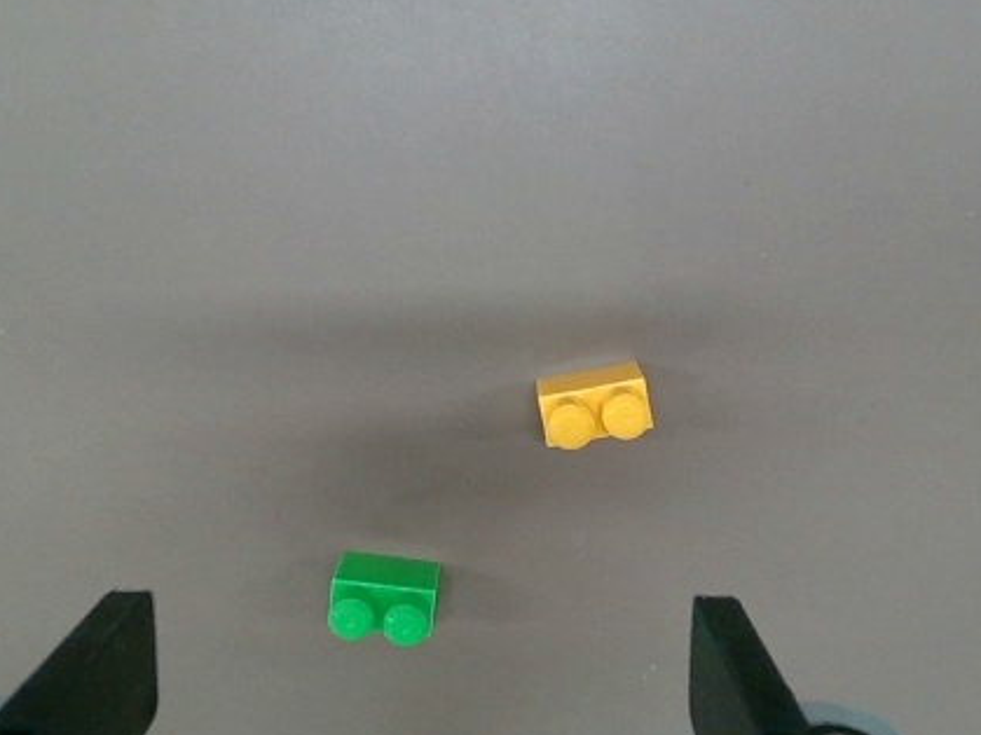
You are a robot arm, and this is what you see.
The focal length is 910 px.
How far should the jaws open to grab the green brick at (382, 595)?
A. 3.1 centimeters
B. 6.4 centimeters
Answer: B. 6.4 centimeters
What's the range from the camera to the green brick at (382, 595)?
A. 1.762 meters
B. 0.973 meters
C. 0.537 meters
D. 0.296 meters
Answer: C. 0.537 meters
